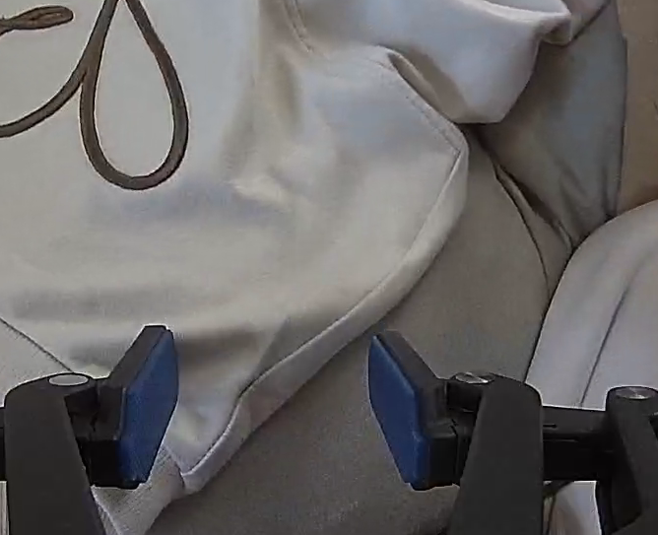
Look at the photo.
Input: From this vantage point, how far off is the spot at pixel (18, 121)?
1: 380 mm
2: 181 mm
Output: 2
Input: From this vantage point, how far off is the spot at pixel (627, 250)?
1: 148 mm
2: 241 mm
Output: 2
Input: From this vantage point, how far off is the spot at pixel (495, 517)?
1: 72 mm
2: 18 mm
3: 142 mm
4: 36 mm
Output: 1
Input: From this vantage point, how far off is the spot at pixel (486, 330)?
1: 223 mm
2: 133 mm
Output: 1
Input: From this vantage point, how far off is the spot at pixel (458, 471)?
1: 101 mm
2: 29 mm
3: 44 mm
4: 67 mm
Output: 1
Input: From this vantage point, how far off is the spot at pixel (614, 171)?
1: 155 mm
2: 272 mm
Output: 2
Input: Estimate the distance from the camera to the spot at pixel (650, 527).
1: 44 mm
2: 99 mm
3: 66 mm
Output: 3
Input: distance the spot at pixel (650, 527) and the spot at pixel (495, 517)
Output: 16 mm
